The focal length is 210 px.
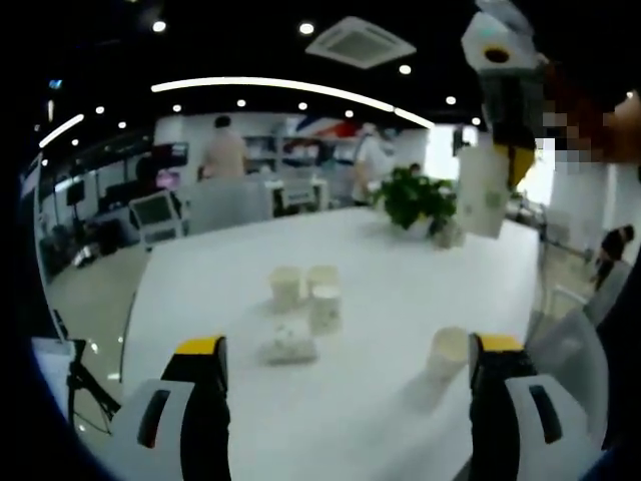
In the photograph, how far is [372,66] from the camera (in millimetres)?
2070

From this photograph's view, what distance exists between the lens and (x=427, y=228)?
875 millimetres

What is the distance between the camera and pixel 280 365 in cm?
30.8

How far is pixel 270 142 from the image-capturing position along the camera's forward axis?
4635 mm

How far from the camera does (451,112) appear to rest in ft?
13.99

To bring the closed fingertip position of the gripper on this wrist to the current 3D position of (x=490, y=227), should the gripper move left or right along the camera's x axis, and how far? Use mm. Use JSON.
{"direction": "right", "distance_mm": 145}

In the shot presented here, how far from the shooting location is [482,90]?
5.83 inches

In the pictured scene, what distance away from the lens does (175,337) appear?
312mm

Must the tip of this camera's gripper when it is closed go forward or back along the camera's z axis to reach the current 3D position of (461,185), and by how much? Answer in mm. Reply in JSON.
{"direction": "forward", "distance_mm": 67}

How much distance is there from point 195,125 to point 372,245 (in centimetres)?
514.0

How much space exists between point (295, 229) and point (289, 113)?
507.2cm

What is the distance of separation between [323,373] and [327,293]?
0.14 meters

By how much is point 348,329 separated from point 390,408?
18.8 centimetres

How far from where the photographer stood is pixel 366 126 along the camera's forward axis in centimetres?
587.9

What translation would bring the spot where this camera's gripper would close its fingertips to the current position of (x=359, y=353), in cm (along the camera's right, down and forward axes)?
(3.3, 13.8, 22.0)

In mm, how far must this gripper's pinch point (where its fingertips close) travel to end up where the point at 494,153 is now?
204

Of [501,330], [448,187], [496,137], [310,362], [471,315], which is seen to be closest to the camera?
[496,137]

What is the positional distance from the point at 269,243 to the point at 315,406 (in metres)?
0.68

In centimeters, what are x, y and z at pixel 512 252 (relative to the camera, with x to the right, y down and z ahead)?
(84.5, 2.7, 81.2)

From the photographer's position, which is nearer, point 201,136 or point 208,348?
point 208,348

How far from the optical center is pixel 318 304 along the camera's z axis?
1.212ft

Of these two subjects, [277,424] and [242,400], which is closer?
[277,424]

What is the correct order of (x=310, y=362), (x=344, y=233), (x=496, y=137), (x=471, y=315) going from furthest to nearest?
1. (x=344, y=233)
2. (x=471, y=315)
3. (x=310, y=362)
4. (x=496, y=137)

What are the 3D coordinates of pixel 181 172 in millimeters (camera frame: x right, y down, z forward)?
(-2179, -1001, 2168)

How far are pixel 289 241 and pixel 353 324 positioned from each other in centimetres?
52.1

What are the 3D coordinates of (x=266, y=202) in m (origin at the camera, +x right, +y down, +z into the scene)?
(-0.420, -0.244, 1.128)

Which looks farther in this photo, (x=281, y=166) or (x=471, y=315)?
(x=281, y=166)
